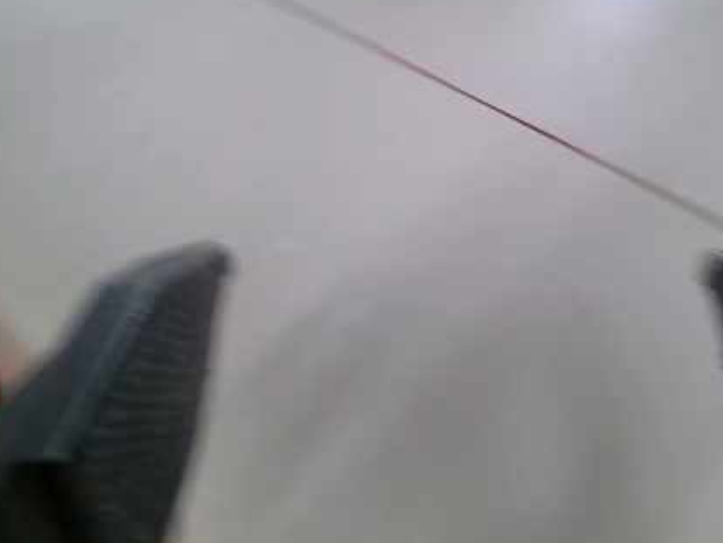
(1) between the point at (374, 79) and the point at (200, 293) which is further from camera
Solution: point at (374, 79)
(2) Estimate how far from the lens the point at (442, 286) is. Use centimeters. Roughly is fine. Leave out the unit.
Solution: 20
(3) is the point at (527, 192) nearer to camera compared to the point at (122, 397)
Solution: No
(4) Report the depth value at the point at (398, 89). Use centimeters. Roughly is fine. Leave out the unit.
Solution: 26
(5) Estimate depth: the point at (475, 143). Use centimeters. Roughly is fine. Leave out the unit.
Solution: 24
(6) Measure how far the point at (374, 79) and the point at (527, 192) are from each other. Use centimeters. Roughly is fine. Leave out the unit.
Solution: 8
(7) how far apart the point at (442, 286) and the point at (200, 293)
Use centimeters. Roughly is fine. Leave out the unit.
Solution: 12
